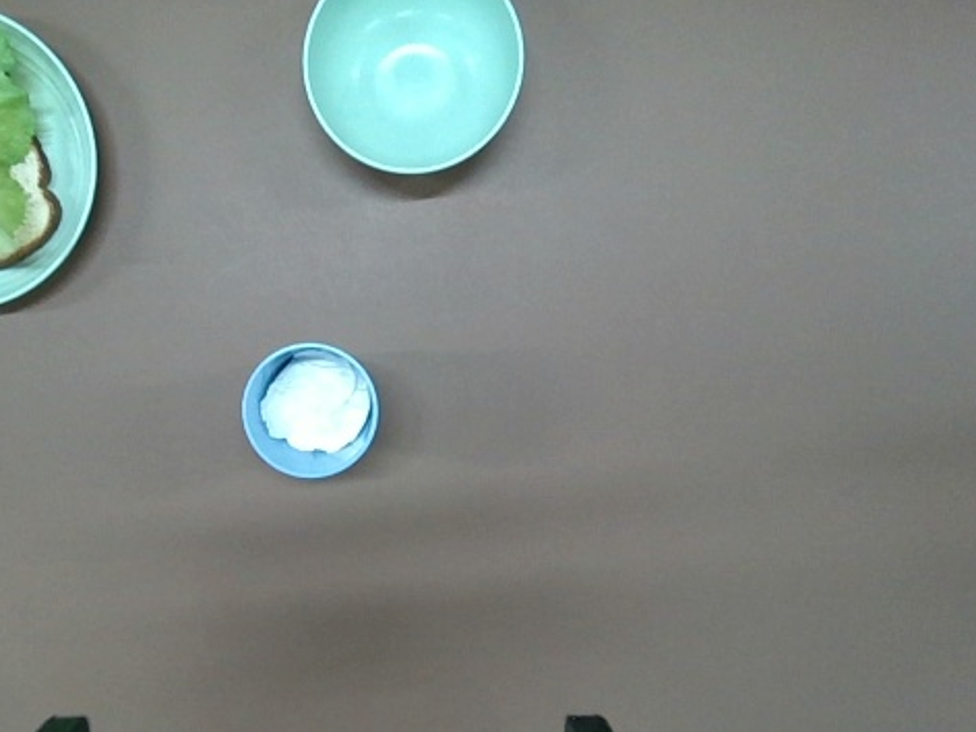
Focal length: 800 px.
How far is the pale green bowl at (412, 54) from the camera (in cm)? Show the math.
Real size: about 13.5 cm
Edges: (302, 58), (522, 58)
Apparent size = 522 - 302 = 220 px
Depth = focal length * real size / apparent size = 800 * 13.5 / 220 = 49.1 cm
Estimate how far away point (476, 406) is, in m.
0.56
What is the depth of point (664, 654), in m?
0.58
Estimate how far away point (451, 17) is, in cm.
51.1
